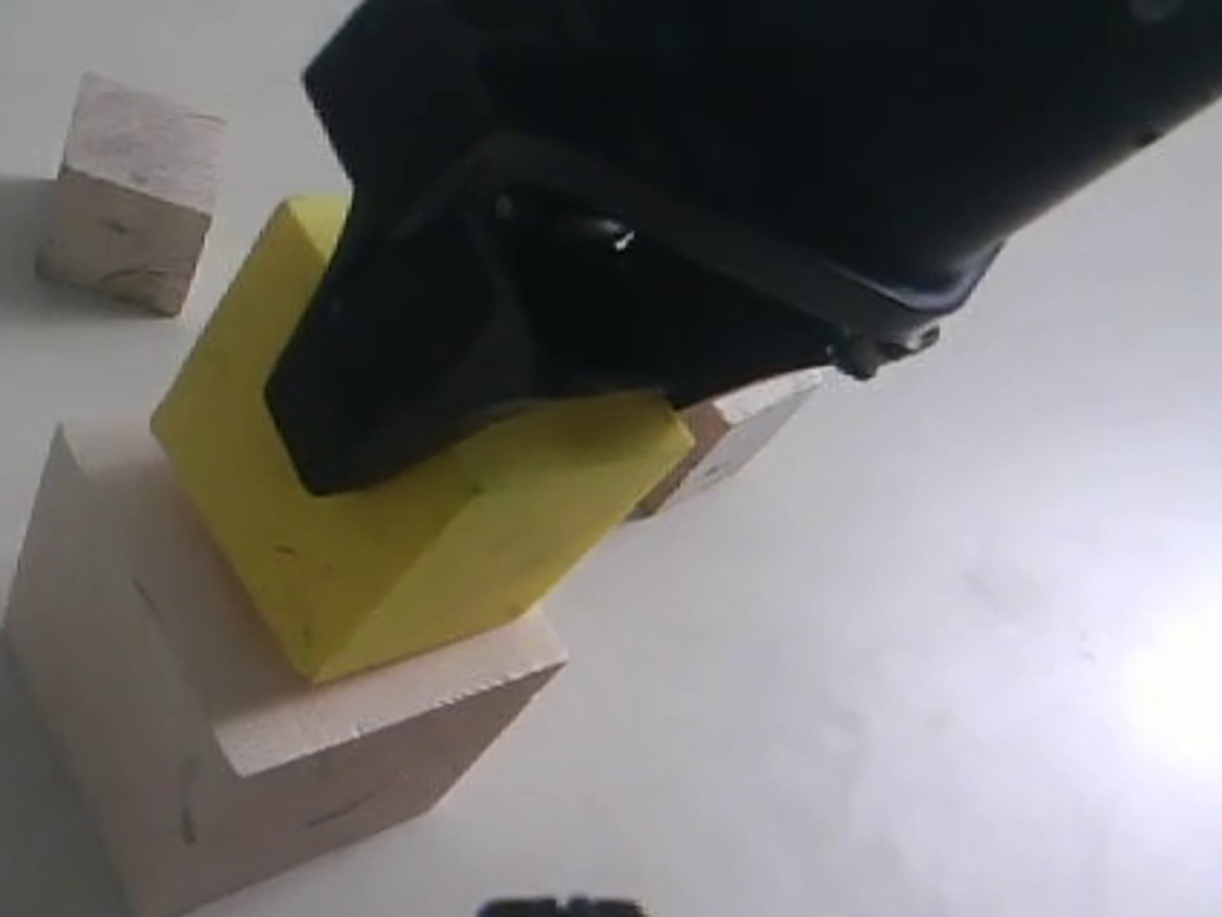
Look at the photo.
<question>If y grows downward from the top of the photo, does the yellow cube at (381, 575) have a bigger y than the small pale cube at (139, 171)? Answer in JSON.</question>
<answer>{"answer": "yes"}</answer>
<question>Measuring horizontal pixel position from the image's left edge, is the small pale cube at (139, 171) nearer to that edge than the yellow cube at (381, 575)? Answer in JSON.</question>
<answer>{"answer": "yes"}</answer>
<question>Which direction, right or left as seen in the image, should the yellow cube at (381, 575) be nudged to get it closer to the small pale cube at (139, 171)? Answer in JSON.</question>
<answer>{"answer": "left"}</answer>
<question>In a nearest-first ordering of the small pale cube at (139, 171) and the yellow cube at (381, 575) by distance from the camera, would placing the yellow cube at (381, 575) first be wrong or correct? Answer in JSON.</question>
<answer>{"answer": "correct"}</answer>
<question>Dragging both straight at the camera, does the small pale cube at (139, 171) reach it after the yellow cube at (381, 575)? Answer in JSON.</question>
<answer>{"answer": "yes"}</answer>
